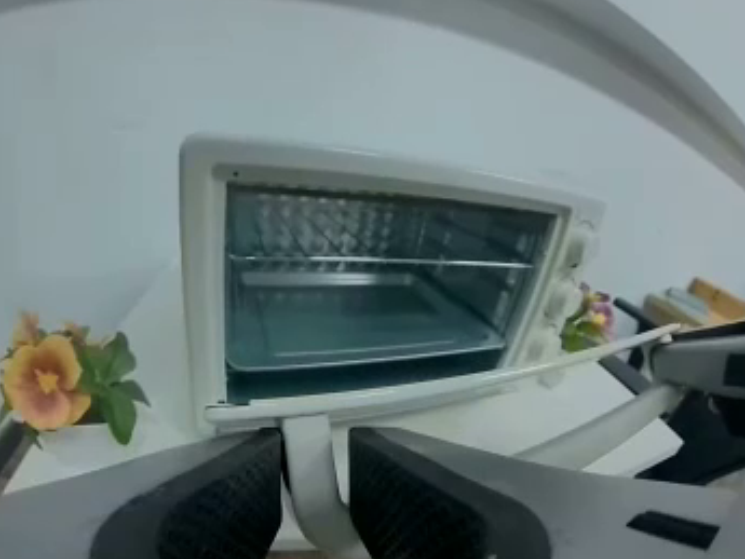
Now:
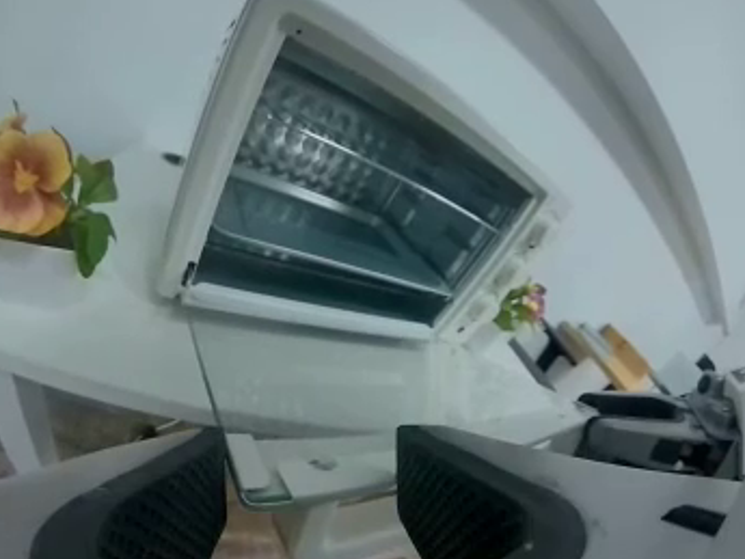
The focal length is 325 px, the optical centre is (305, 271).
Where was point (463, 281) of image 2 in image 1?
[511, 326]
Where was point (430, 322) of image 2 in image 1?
[492, 369]
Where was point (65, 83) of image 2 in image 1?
[90, 225]
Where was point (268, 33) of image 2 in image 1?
[207, 185]
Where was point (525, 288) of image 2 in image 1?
[586, 302]
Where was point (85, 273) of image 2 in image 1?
[123, 441]
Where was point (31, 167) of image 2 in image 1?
[49, 370]
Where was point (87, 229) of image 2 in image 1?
[113, 404]
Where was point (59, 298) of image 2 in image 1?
[113, 457]
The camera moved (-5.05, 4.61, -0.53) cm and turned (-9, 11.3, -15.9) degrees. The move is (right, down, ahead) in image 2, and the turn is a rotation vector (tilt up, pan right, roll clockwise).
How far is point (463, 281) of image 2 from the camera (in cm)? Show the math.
Same point in image 1: (511, 326)
Lens distortion: too large to triangulate
Depth by eye ≈ 38.5 cm
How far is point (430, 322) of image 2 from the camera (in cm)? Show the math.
Same point in image 1: (492, 369)
Lens distortion: too large to triangulate
Depth by eye ≈ 41.4 cm
